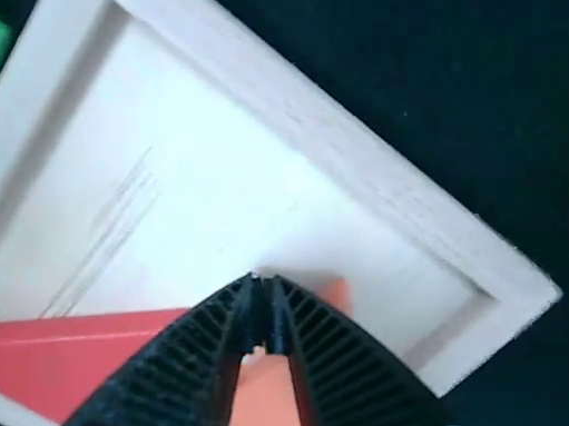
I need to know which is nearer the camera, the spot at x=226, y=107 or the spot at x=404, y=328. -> spot at x=226, y=107
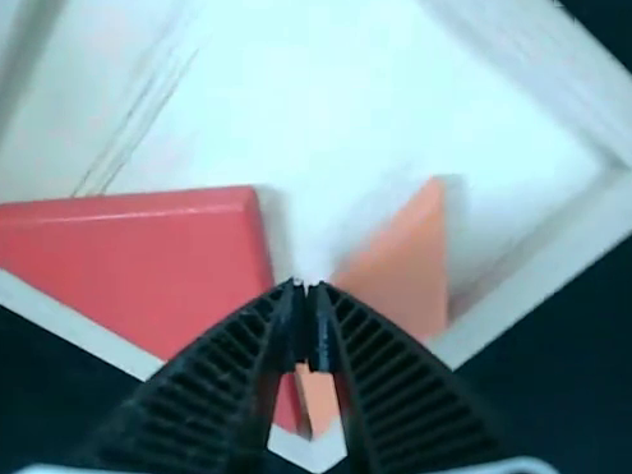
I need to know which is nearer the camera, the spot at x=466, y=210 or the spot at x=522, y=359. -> spot at x=466, y=210
